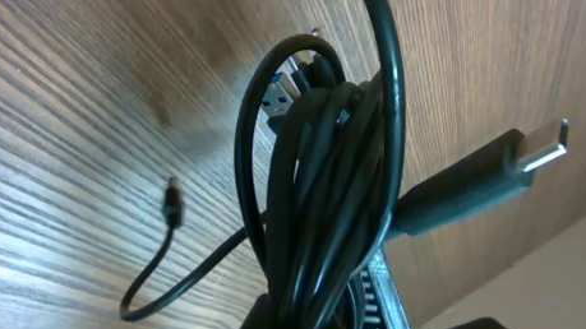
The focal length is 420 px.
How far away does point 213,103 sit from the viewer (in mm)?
220

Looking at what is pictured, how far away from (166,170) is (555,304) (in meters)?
0.821

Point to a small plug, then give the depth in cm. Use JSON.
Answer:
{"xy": [174, 204], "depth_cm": 26.0}

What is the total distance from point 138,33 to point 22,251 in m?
0.147

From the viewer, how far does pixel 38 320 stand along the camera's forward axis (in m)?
0.281

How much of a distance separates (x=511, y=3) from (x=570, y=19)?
8.1cm

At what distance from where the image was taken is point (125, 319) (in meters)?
0.324

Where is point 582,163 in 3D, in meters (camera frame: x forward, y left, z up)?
(0.570, -0.404, 0.001)

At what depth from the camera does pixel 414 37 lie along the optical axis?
252 mm

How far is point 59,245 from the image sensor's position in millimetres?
241

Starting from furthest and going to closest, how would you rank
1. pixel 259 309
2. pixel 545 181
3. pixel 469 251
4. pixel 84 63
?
pixel 469 251 > pixel 545 181 > pixel 84 63 > pixel 259 309

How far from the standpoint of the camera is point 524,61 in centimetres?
32.5

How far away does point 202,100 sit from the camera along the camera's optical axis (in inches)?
8.44

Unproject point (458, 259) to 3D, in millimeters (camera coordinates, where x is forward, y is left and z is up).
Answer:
(626, -253, -145)

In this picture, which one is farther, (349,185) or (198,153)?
(198,153)

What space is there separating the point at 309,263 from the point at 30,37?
0.474 feet

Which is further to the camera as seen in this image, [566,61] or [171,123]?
[566,61]

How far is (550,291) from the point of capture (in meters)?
0.780

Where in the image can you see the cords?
(326, 181)
